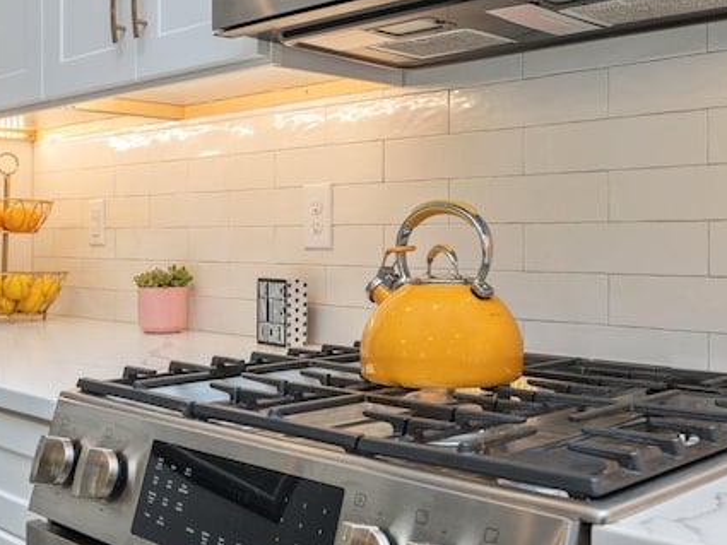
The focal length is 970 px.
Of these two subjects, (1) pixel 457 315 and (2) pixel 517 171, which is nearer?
(1) pixel 457 315

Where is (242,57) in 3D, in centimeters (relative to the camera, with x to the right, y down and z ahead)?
(-20, -35, 157)

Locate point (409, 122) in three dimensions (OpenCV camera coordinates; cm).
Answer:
(8, -27, 172)

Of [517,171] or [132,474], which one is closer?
[132,474]

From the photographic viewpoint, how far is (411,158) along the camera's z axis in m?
1.72

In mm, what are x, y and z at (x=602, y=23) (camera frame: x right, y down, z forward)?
(334, -349, 1348)

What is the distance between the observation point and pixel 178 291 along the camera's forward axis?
2160 mm

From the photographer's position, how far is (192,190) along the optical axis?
7.28 ft

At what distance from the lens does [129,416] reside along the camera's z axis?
1158mm

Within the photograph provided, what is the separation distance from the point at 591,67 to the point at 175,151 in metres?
1.12

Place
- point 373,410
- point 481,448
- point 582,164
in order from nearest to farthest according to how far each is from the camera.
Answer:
1. point 481,448
2. point 373,410
3. point 582,164

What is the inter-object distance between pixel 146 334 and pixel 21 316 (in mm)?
590

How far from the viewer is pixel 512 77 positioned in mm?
1561

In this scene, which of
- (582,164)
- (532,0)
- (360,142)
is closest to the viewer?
(532,0)

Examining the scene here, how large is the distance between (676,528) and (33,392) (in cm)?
101

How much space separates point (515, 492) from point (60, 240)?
2162 millimetres

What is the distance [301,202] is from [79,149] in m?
0.94

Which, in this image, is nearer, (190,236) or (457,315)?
(457,315)

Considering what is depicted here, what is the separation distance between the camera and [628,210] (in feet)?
4.67

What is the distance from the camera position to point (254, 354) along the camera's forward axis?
1527 mm

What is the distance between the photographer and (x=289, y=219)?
197 cm

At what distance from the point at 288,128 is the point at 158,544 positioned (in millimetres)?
1086

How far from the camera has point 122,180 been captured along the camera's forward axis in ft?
7.99
